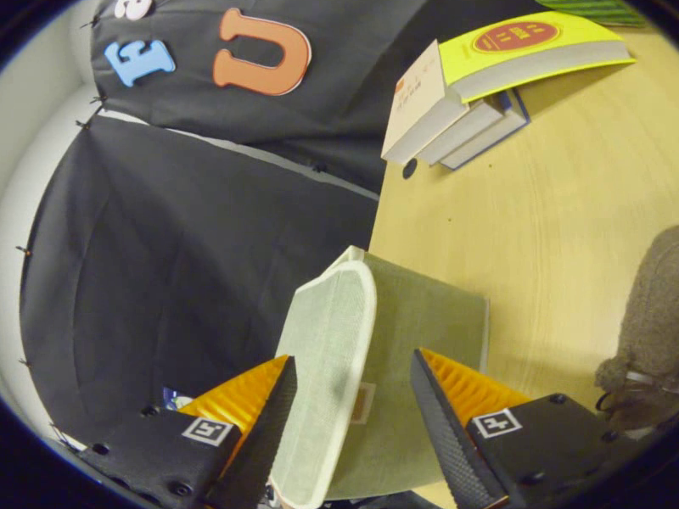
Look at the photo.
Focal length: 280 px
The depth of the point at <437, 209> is 44.2cm.
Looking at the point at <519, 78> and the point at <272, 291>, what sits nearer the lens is the point at <519, 78>.
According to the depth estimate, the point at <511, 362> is 21.4cm from the camera.
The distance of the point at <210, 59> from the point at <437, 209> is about 84.0cm.
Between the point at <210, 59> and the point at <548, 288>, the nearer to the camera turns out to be the point at <548, 288>.
